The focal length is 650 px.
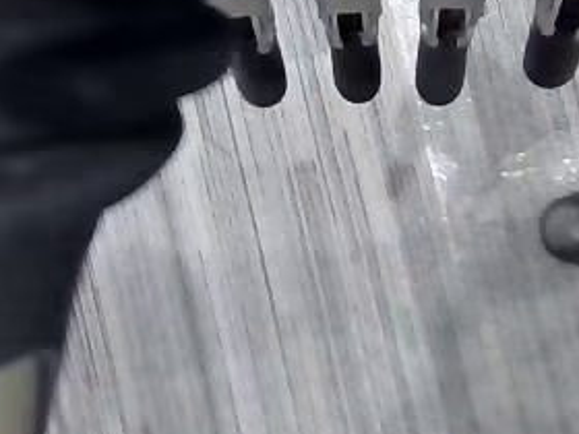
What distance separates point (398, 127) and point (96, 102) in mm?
542

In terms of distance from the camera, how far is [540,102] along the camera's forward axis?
1.813 feet

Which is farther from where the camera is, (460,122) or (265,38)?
(460,122)

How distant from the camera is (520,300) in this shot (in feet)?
1.939

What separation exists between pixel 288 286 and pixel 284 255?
31mm

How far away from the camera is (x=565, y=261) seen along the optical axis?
0.560 meters

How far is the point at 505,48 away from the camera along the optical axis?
21.72 inches

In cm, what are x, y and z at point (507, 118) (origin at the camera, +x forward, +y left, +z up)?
(56.2, -19.4, 8.7)

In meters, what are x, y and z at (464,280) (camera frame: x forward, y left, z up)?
(0.601, -0.162, -0.058)

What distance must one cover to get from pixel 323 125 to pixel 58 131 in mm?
549

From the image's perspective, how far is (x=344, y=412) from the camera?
0.660m

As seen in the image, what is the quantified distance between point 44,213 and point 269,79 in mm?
131

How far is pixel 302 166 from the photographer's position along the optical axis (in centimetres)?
61.8

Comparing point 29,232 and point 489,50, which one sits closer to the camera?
point 29,232

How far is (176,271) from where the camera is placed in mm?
674

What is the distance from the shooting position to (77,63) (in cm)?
6.0

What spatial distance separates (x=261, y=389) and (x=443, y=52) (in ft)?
1.781

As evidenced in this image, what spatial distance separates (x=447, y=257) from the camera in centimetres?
60.1

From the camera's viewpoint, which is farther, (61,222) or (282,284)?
(282,284)

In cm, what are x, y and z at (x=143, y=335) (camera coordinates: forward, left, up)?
(70.0, 14.7, -11.9)

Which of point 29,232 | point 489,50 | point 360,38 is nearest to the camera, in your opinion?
point 29,232

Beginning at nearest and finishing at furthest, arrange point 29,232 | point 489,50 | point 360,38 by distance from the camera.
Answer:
point 29,232
point 360,38
point 489,50

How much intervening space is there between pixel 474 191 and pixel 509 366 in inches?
6.58
